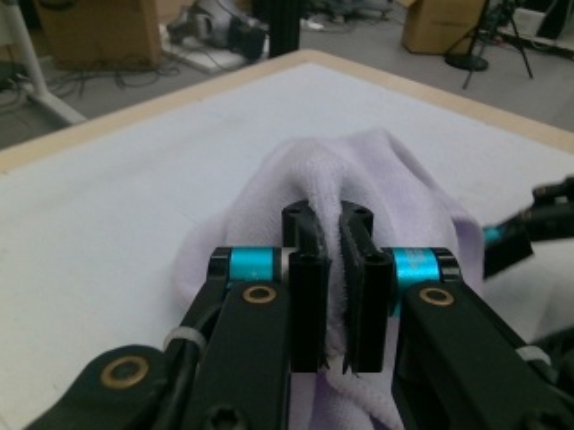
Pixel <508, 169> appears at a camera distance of 14.2 inches.
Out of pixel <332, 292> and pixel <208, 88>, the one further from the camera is pixel <208, 88>.
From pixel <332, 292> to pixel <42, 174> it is 12.1 inches.
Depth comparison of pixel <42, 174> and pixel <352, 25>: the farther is pixel <352, 25>.
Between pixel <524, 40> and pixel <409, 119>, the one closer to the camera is pixel <409, 119>.
